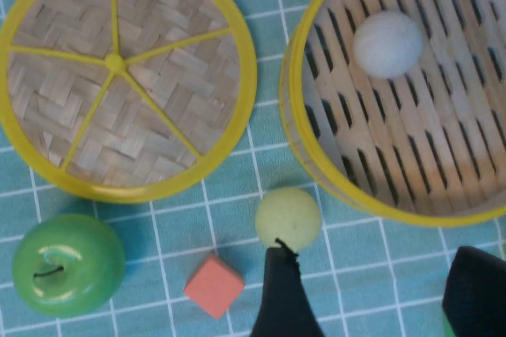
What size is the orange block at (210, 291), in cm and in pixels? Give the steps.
True span ~ 3.9 cm
Opposite edges: (199, 305), (230, 267)
Apparent span = sqrt((230 - 199)**2 + (305 - 267)**2) = 49 px
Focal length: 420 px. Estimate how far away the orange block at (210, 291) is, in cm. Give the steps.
Depth = focal length * true span / apparent span = 420 * 3.9 / 49 = 33.4 cm
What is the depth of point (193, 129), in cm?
34.6
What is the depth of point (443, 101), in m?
0.345
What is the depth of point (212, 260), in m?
0.333
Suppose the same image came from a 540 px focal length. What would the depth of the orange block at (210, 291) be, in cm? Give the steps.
Depth = focal length * true span / apparent span = 540 * 3.9 / 49 = 43.0 cm
